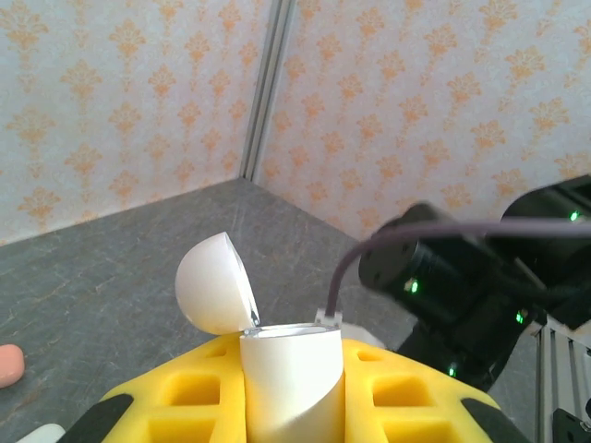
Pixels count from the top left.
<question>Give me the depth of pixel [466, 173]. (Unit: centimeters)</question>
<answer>67 centimeters</answer>
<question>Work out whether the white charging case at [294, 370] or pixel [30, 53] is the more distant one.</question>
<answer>pixel [30, 53]</answer>
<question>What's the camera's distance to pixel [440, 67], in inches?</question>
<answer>26 inches</answer>
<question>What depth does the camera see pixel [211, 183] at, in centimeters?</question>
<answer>87 centimeters</answer>
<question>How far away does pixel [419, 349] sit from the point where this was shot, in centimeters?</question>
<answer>27 centimeters</answer>
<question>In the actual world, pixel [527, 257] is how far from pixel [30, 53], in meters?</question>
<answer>0.59 meters</answer>
